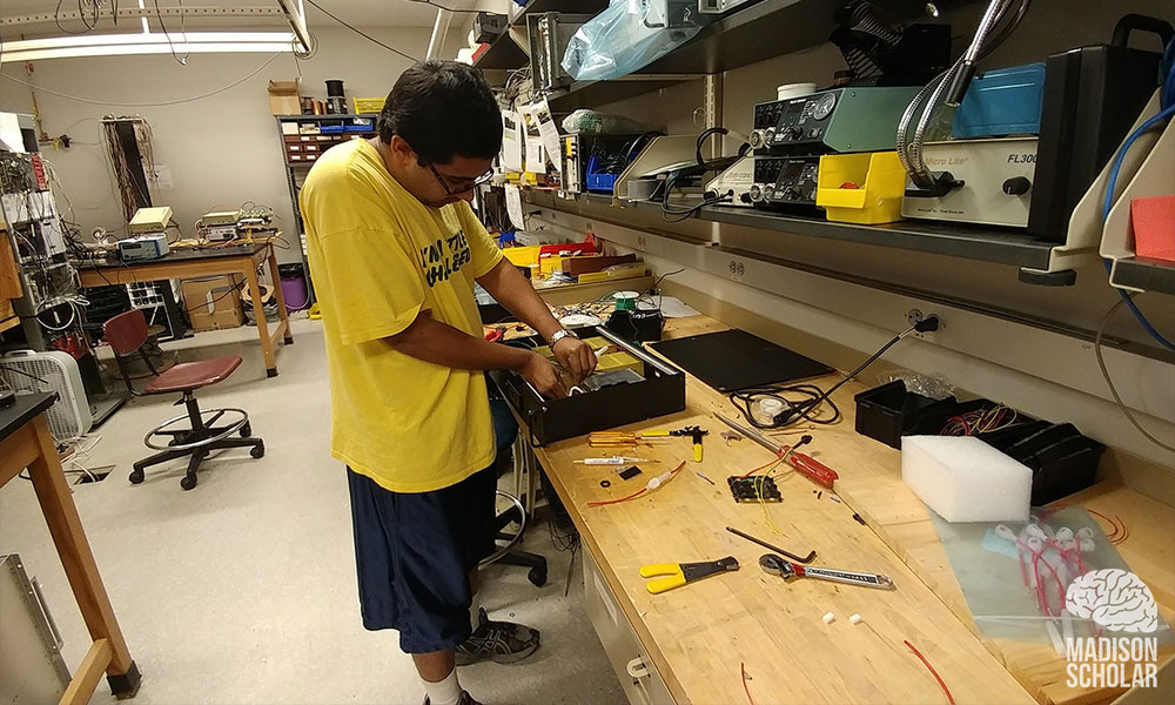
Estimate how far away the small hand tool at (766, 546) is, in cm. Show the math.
Edge pixels: (726, 530), (816, 556)
True size parallel to the image plane ~ 14.3 cm
Apparent size = sqrt((816 - 726)**2 + (556 - 530)**2) = 94 px
Focal length ~ 590 px
Distance from the camera = focal length * true size / apparent size = 590 * 14.3 / 94 = 89.8 cm
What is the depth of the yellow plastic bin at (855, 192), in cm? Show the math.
Edge pixels: (816, 187), (905, 186)
True size parallel to the image plane ~ 14.5 cm
Apparent size = sqrt((905 - 816)**2 + (187 - 186)**2) = 89 px
Distance from the camera = focal length * true size / apparent size = 590 * 14.5 / 89 = 96.1 cm
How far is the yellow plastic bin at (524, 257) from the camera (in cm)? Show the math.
Edge pixels: (503, 253), (540, 251)
True size parallel to the image plane ~ 19.1 cm
Apparent size = sqrt((540 - 503)**2 + (253 - 251)**2) = 37 px
Distance from the camera = focal length * true size / apparent size = 590 * 19.1 / 37 = 304.6 cm
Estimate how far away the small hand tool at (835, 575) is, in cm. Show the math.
Edge pixels: (758, 562), (893, 589)
True size parallel to the image plane ~ 19.3 cm
Apparent size = sqrt((893 - 758)**2 + (589 - 562)**2) = 138 px
Distance from the camera = focal length * true size / apparent size = 590 * 19.3 / 138 = 82.5 cm
